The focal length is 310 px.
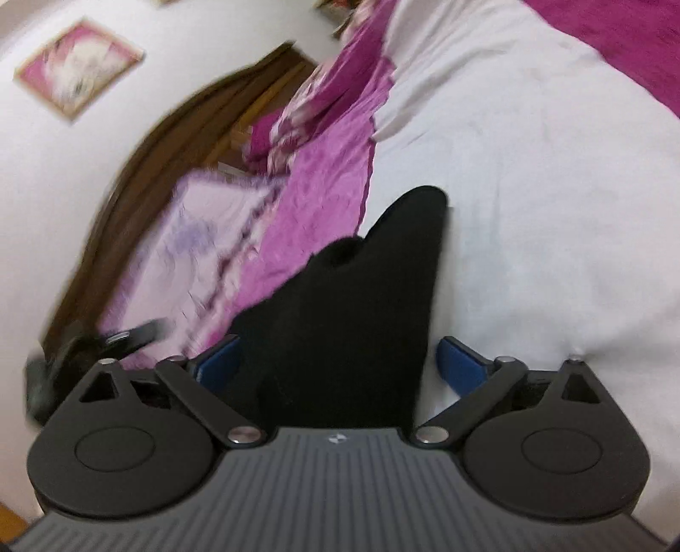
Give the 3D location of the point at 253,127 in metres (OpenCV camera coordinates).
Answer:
(-0.360, -0.592, 1.230)

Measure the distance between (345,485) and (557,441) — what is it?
0.04 meters

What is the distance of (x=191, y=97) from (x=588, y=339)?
1716mm

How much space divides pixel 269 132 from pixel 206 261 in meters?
0.53

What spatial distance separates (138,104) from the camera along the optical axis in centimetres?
120.2

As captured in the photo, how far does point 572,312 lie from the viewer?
3.52 inches

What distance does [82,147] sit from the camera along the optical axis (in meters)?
1.03

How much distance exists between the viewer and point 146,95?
1.23 metres

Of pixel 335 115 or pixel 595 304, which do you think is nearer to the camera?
pixel 595 304

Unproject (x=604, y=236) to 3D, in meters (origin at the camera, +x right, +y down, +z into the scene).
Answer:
(0.102, -0.012, 0.090)

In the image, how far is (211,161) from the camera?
4.167 ft

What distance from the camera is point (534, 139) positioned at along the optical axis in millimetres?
154

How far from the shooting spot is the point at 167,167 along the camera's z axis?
1.21m

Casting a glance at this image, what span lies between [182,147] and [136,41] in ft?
2.94

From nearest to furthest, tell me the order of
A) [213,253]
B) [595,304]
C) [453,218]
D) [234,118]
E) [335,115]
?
[595,304], [453,218], [335,115], [213,253], [234,118]

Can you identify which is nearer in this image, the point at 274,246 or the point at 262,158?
the point at 274,246

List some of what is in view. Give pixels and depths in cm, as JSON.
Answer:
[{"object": "dark wooden headboard", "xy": [179, 140], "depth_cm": 126.1}, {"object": "bed", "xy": [531, 178], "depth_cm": 14.1}]

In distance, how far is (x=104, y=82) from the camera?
1099mm
